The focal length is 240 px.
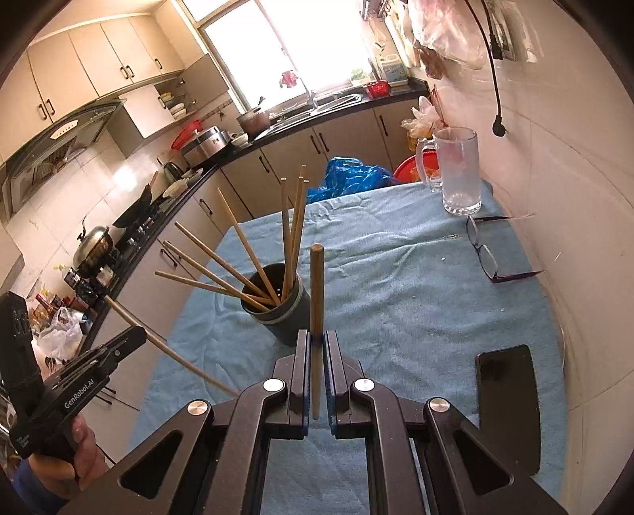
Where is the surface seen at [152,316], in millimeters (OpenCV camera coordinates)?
(-758, 204, 963)

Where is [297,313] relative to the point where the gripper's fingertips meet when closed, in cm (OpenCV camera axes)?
(-1.9, 1.3, 17.0)

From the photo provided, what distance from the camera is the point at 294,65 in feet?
4.414

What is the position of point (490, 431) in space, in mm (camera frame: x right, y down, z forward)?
(183, 162, 159)

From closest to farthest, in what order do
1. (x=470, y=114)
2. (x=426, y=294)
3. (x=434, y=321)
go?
(x=434, y=321), (x=426, y=294), (x=470, y=114)

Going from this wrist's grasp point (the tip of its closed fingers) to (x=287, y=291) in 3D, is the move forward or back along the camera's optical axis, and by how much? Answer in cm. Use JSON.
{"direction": "forward", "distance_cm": 16.4}

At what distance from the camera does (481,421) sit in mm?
172

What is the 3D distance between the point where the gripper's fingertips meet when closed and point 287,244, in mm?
144

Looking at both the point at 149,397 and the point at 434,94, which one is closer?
the point at 149,397

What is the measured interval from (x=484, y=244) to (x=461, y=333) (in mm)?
161

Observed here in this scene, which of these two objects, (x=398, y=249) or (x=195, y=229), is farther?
(x=195, y=229)

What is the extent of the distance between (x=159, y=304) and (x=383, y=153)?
4.792ft

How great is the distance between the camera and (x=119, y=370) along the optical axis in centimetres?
73.8

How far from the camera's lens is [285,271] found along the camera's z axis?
10.70 inches

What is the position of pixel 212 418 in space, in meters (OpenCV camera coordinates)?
(-0.031, 0.046, 0.062)

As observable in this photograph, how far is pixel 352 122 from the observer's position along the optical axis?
3.800 feet

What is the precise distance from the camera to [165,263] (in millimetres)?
1072

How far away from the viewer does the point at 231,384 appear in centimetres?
33.8

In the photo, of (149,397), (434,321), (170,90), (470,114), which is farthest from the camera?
(170,90)

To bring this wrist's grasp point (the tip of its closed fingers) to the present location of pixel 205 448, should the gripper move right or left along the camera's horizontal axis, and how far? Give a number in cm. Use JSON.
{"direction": "left", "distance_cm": 3.2}

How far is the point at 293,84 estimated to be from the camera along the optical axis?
1282 mm

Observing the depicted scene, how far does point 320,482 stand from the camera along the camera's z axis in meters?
0.199

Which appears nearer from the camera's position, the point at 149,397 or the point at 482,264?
the point at 482,264

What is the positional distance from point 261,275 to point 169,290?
1004 mm

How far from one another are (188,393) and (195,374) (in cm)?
3.8

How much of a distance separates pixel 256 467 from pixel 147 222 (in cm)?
150.0

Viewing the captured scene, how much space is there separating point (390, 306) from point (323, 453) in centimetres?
21.3
